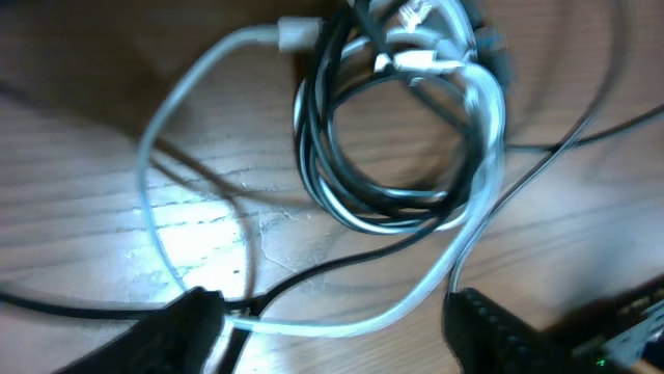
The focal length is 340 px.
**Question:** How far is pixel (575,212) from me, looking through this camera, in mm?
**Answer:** 274 mm

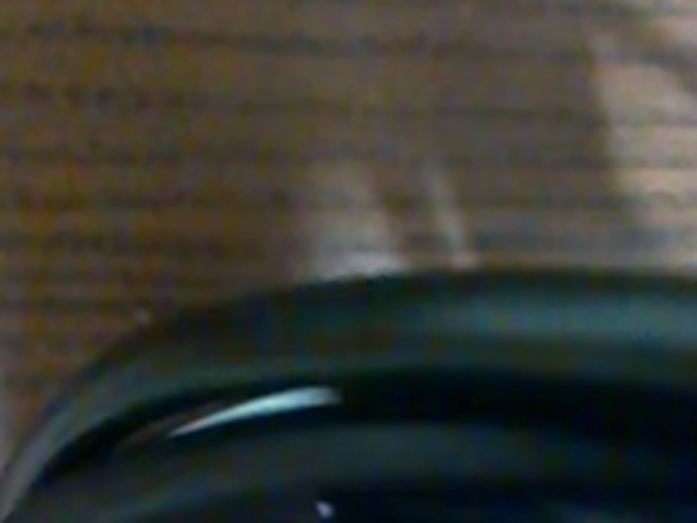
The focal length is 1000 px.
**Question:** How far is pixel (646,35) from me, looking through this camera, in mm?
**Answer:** 94 mm

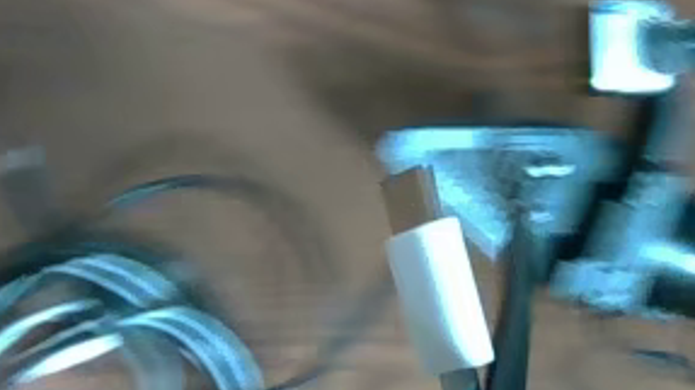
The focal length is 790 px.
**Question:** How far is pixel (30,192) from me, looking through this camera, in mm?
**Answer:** 350 mm

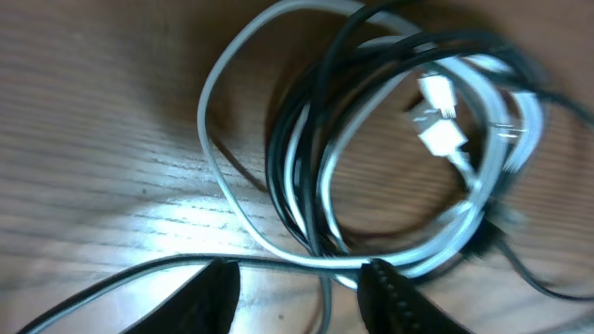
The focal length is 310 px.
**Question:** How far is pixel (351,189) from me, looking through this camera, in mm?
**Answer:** 157 mm

